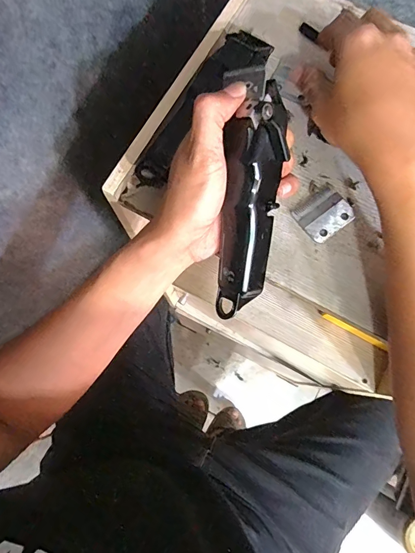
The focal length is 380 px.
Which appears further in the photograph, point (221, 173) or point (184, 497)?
point (184, 497)

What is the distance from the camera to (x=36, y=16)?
35.5 cm

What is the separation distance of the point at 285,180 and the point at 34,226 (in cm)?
35.7

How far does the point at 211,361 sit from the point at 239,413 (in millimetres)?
176

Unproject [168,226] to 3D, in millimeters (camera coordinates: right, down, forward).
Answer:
(-29, -38, 286)

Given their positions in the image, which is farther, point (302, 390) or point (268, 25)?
point (302, 390)

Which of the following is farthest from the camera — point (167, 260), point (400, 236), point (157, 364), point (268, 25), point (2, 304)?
point (157, 364)

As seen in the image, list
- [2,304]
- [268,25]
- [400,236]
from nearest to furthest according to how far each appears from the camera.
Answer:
[400,236]
[268,25]
[2,304]

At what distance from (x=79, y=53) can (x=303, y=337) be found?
482 millimetres

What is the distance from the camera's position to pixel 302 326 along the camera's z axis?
59.4 centimetres

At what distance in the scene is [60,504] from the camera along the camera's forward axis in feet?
0.96

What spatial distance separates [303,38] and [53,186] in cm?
34.1

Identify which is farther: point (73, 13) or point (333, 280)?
point (73, 13)

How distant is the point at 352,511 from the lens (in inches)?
22.95

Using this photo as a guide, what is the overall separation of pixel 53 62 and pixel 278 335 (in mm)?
458

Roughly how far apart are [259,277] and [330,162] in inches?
5.36

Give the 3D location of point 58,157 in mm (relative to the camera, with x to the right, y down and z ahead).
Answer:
(-187, -149, 479)

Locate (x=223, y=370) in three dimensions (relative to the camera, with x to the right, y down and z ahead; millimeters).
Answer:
(48, 292, 1181)

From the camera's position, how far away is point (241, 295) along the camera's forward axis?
305 mm

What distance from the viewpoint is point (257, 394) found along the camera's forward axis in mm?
1183

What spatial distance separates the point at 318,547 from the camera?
1.781 feet

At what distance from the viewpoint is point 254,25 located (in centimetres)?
38.4

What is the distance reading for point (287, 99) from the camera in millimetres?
364
